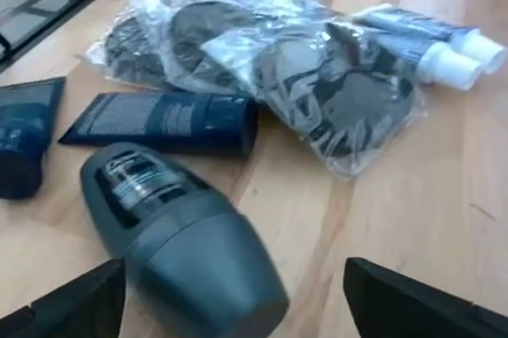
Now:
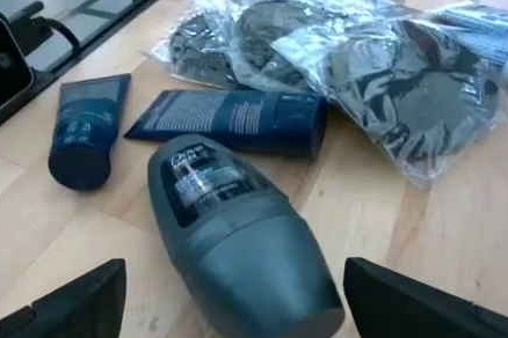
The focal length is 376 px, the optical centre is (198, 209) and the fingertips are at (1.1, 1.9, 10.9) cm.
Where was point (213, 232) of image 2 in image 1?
[160, 232]
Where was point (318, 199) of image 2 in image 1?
[252, 198]
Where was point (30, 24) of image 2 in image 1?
out of view
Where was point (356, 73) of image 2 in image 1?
[283, 74]
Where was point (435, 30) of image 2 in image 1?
[357, 32]
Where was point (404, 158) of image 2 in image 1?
[329, 154]
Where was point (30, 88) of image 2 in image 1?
out of view
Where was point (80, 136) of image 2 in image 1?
[7, 143]
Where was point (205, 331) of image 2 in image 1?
[145, 333]
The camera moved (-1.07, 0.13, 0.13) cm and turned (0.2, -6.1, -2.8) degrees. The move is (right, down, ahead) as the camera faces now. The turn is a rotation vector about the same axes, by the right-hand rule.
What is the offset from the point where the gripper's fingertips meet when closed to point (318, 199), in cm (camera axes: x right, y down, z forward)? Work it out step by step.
Match in image 1: (252, 198)
Lens distortion: small
With the camera's turn undone = (252, 198) rotated by (-0.2, 6.1, 2.8) degrees = (294, 203)
Shift in x = 294 - 318 = -24 px
Pixels from centre = 294 - 198 = 96 px
Depth = (focal length * move right - pixels from centre * move ahead) / shift = (376 * (-1.07) - 96 * 0.13) / (-24) = (-402.32 - 12.48) / (-24) = -414.8 / (-24) = 17.3 cm
Right of the camera = (x - centre x) * depth / focal length = (318 - 198) * 17.3 / 376 = 5.5 cm
Down from the camera = (y - centre y) * depth / focal length = (199 - 209) * 17.3 / 376 = -0.5 cm
Offset = (right, down, depth) - fingertips = (5.5, -0.5, 17.3) - (1.1, 1.9, 10.9) = (4.4, -2.4, 6.4) cm
Between the fingers? no
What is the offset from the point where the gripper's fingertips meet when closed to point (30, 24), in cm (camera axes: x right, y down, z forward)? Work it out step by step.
Match in image 1: out of view, so can't triangulate
Depth: about 23.7 cm
Right of the camera: about -10.7 cm
Down from the camera: about -11.8 cm
Offset = (right, down, depth) - fingertips = (-10.7, -11.8, 23.7) - (1.1, 1.9, 10.9) = (-11.8, -13.7, 12.8) cm
Between the fingers? no
